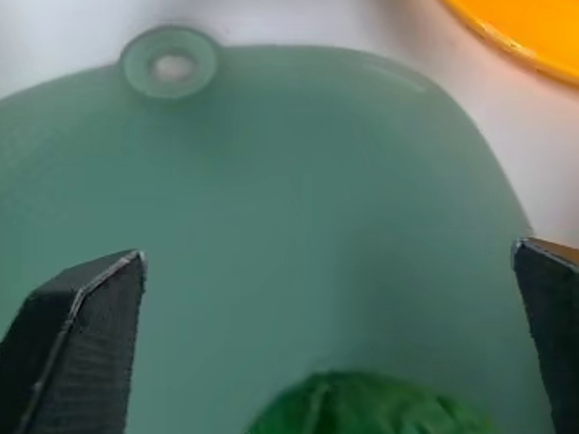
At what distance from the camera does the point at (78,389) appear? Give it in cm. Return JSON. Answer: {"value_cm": 7.1}
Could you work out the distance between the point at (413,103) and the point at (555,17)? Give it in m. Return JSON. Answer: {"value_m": 0.074}
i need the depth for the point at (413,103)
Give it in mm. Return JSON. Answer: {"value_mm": 233}
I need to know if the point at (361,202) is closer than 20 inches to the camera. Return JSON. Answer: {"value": true}
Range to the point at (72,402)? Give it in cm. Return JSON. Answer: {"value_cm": 6.8}
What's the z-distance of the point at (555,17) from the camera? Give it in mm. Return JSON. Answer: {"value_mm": 253}
